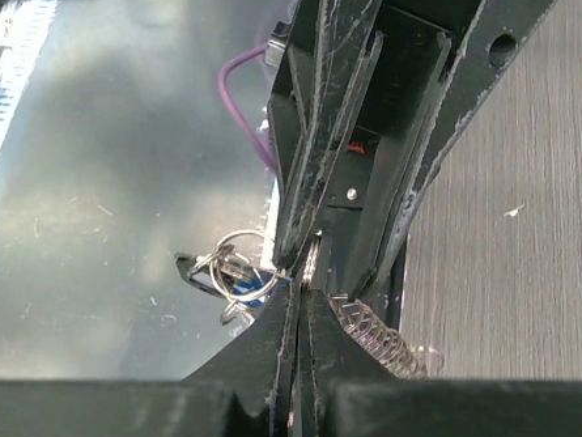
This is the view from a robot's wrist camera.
(1) Tell me the distance between pixel 284,122 and the metal plate seen at 84,183. Tell me briefly.
Solution: approx 44.7 centimeters
(2) Straight-line distance, pixel 467,168 to pixel 369,367? Tell me briefly.
Solution: Around 47.0 centimeters.
(3) Give the depth of the metal plate seen at 84,183 relative to the camera. Answer in a sentence.
Solution: It's roughly 57.5 centimeters from the lens.
(4) Depth of pixel 284,122 from the viewer? Answer in a sentence.
Solution: I'd say 18.9 centimeters.
